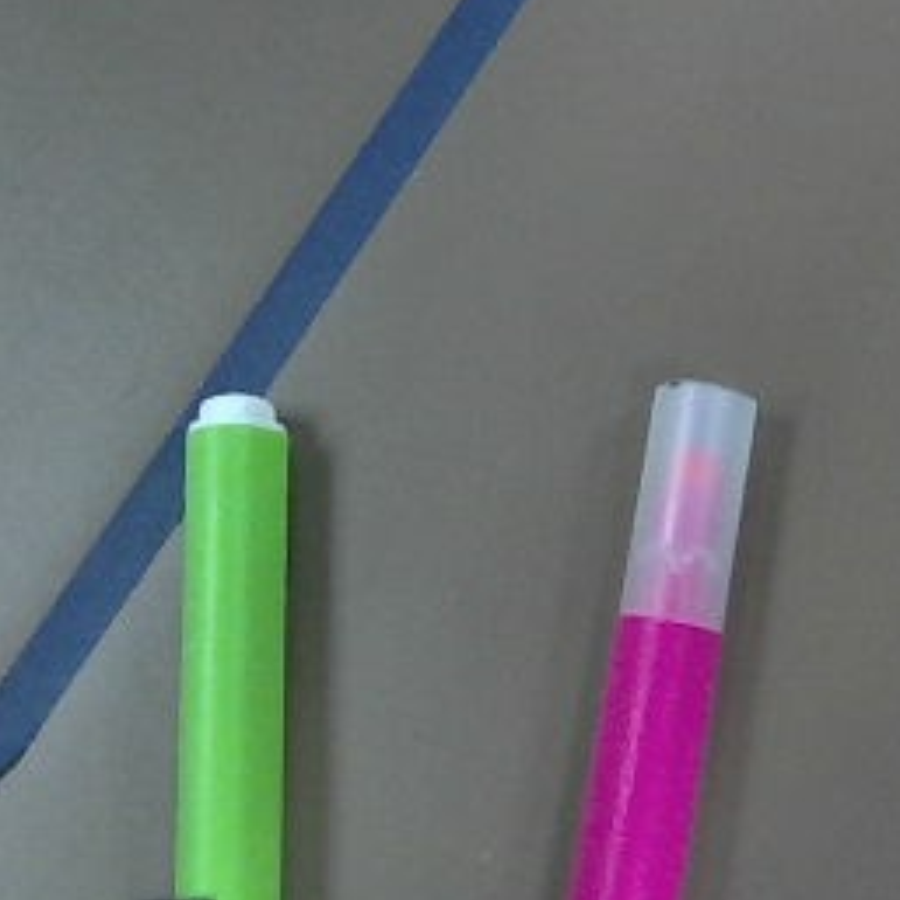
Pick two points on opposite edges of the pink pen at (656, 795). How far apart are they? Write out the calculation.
Physical size ~ 1.5 cm
Opposite edges: (590, 784), (694, 802)
Size in pixels = sqrt((694 - 590)**2 + (802 - 784)**2) = 106 px
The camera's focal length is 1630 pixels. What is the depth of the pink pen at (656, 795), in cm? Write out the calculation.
Depth = focal length * physical size / size in pixels = 1630 * 1.5 / 106 = 23.1 cm
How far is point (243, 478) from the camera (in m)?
0.249
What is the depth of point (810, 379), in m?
0.252
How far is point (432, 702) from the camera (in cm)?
24.9
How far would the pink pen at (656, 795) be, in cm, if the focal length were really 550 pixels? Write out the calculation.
Depth = focal length * physical size / size in pixels = 550 * 1.5 / 106 = 7.8 cm
